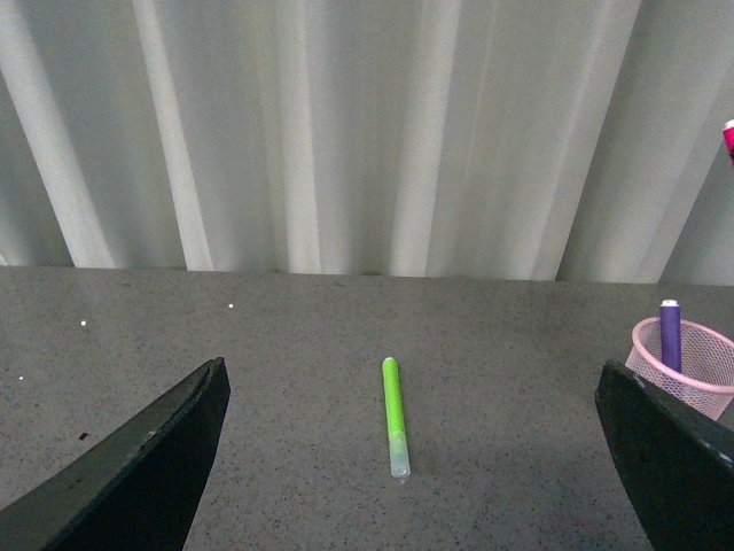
**Question:** Relative distance to fingertips: is the lime-green marker or the purple pen located at (669, 309) closer?
**Answer:** lime-green marker

